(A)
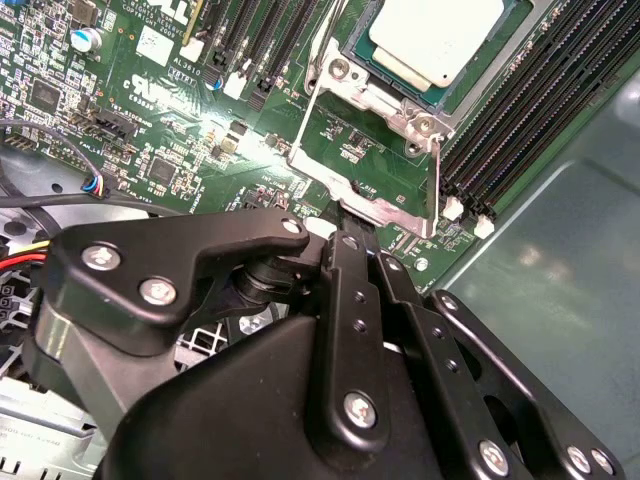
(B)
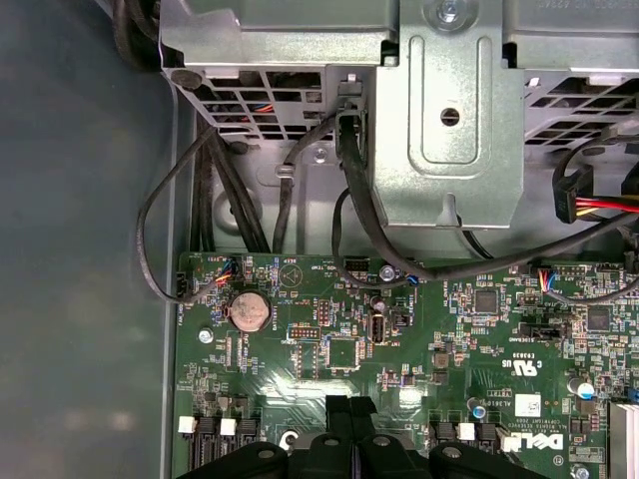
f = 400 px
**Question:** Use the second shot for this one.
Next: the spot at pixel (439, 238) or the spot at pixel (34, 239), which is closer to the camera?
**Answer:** the spot at pixel (34, 239)

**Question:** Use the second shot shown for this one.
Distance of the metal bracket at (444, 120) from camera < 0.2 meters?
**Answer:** yes

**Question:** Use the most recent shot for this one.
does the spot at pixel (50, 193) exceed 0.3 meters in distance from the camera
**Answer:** no

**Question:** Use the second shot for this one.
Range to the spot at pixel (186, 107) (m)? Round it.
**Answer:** about 0.21 meters

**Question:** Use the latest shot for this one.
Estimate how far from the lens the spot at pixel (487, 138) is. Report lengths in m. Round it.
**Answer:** about 0.13 meters

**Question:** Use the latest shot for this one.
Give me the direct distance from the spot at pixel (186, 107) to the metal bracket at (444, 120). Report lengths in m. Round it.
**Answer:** about 0.14 meters

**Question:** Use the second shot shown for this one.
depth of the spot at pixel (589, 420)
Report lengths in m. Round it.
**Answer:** about 0.20 meters

